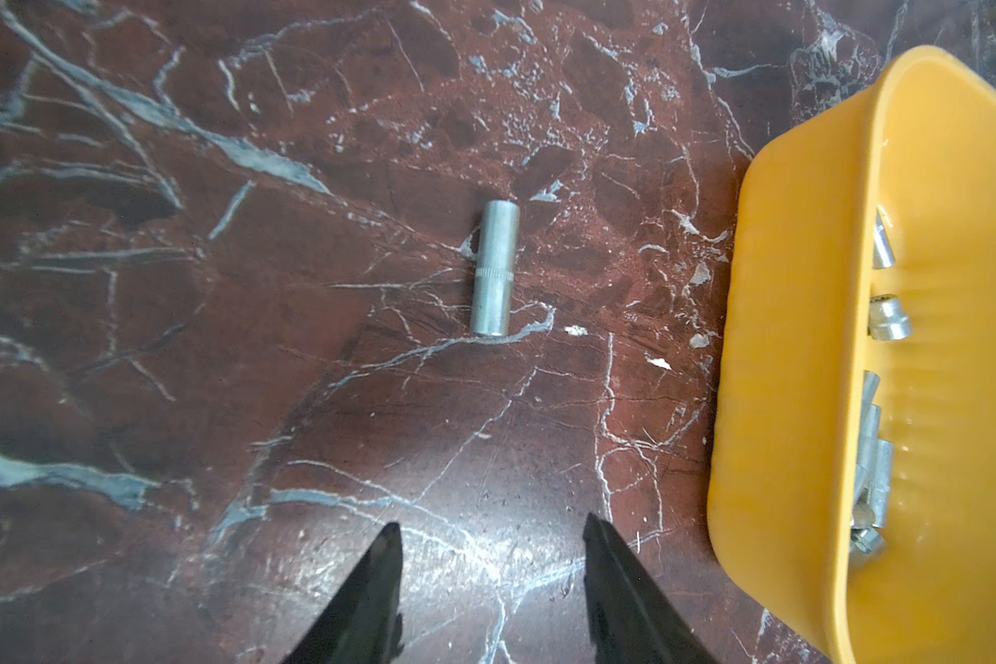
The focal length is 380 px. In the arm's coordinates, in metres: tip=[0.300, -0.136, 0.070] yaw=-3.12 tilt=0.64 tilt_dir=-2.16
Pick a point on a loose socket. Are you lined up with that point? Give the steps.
Loose socket: pixel (496, 268)
Where the gripper would land if lowered straight down: (438, 466)
Gap right in the image ≈ 0.018 m
Gap up in the image ≈ 0.071 m
Image right, in the arm's axes = (cos(yaw), sin(yaw)) = (cos(-3.12), sin(-3.12)) = (-1.000, -0.022)
Image up, in the arm's axes = (-sin(yaw), cos(yaw)) = (0.022, -1.000)
Move = gap right × image right + gap up × image up = 0.018 × (-1.000, -0.022) + 0.071 × (0.022, -1.000) = (-0.016, -0.071) m
Target = tip + move = (0.300, -0.136) + (-0.016, -0.071) = (0.284, -0.207) m
Distance to move = √((-0.016)² + (-0.071)²) = 0.073 m
Lined up (within 0.02 m)? 0.073 ≥ 0.02, so no
